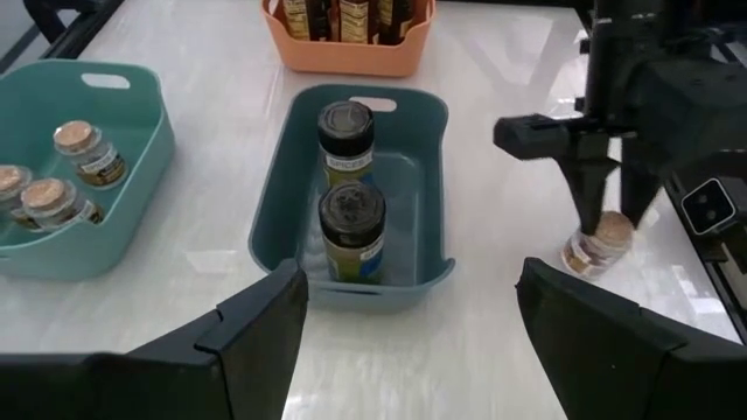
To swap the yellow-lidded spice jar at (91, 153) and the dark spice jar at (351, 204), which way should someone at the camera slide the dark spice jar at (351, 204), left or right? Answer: left
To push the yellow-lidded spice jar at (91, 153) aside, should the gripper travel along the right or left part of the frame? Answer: left
